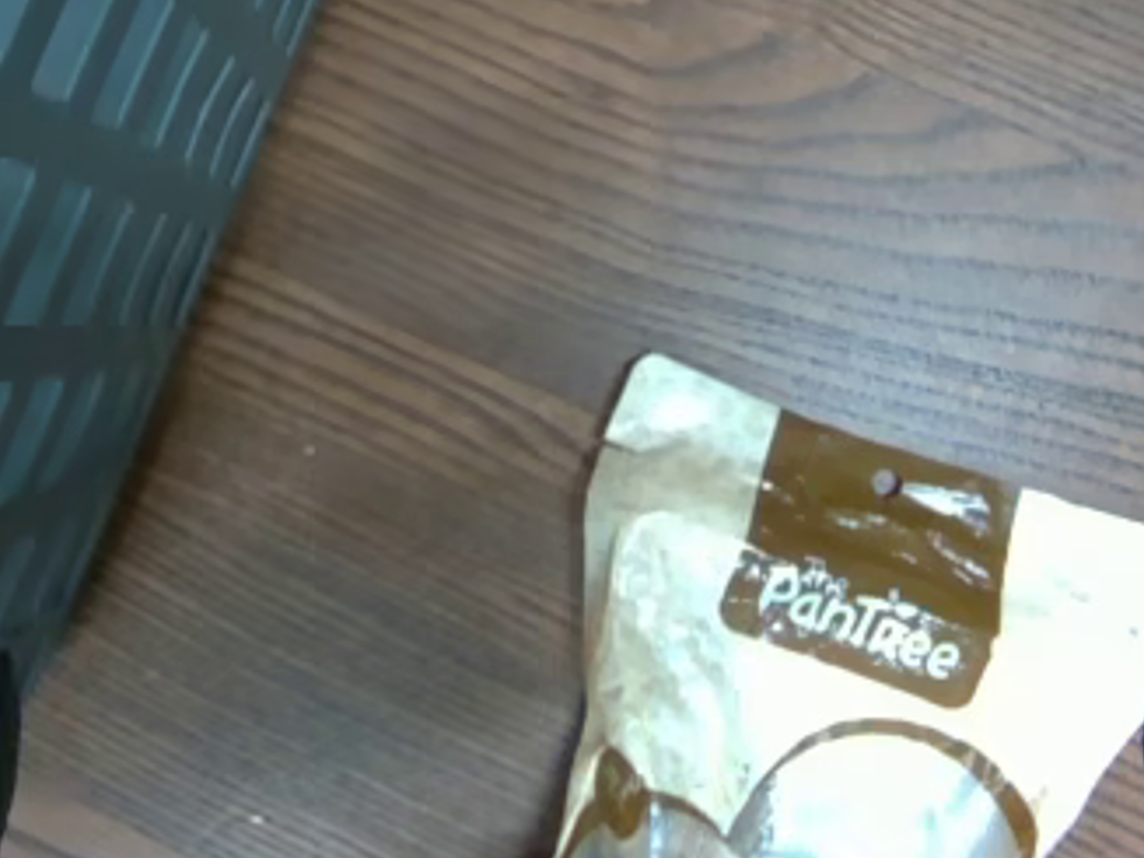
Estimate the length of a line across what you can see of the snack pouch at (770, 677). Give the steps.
Physical size ≈ 14.5 cm
Opposite edges: (585, 631), (1108, 762)
Size in the image = sqrt((1108 - 585)^2 + (762 - 631)^2) = 539 px
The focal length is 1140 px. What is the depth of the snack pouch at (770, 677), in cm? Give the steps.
Depth = focal length * physical size / size in the image = 1140 * 14.5 / 539 = 30.7 cm
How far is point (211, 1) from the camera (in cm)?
22.6
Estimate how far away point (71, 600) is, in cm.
31.1
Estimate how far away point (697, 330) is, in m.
0.327
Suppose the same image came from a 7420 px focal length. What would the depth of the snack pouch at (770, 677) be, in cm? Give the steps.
Depth = focal length * physical size / size in the image = 7420 * 14.5 / 539 = 199.6 cm
